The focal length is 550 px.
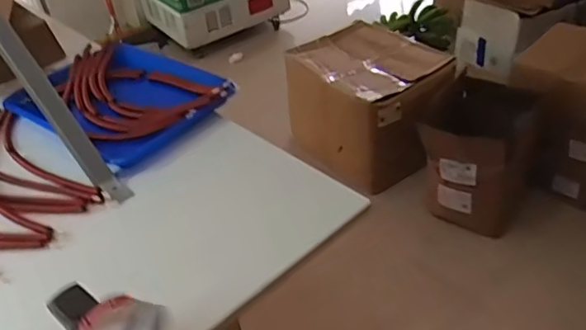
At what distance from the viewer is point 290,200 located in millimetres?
706

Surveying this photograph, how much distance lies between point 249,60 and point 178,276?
6.446 feet

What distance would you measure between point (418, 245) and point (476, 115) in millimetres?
403

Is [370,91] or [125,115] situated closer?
[125,115]

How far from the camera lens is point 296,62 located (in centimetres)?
169.6

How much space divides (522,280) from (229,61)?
1535 mm

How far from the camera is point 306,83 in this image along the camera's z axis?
65.49 inches

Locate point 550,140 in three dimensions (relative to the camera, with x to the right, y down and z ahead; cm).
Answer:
(71.7, -6.8, 152.2)

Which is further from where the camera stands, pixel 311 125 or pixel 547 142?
pixel 311 125

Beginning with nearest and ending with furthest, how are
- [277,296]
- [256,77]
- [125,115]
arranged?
1. [125,115]
2. [277,296]
3. [256,77]

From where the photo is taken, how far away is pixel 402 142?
4.993ft

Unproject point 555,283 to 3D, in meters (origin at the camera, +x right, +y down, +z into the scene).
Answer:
(0.705, 0.317, 1.462)

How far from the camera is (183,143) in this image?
0.763 metres

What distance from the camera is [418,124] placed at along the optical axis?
1460mm

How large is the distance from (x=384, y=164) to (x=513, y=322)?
552 mm

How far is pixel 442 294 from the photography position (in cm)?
151.2

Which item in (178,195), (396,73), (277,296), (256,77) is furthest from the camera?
(256,77)

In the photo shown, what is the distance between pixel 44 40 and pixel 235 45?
5.163ft

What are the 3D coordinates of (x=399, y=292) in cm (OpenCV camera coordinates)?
(29.8, 35.6, 152.3)

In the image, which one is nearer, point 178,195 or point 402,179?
point 178,195

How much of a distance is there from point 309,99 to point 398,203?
0.416 meters

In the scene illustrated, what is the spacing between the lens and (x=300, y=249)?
677 millimetres

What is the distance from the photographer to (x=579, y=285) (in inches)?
56.97
